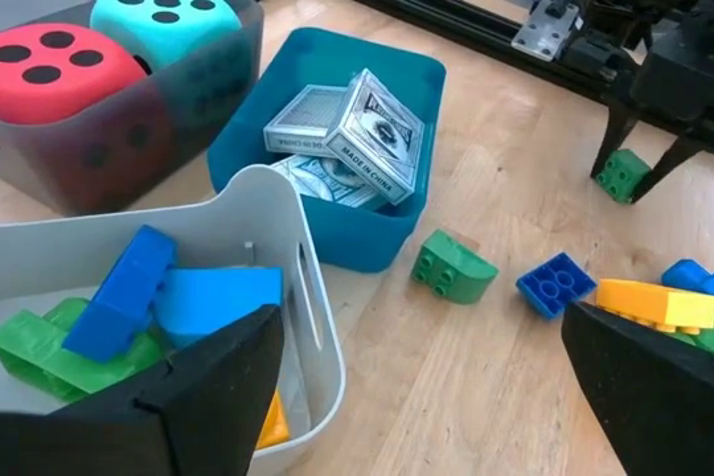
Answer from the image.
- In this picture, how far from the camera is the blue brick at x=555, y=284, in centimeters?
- ~28.2 cm
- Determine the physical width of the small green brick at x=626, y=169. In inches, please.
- ~1.2 in
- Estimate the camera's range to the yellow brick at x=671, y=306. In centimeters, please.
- ~24.2 cm
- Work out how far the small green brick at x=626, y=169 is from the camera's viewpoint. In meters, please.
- ~0.366 m
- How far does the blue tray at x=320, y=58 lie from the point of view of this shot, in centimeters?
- ~35.6 cm
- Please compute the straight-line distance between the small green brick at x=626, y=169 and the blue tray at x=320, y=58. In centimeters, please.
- ~27.6 cm
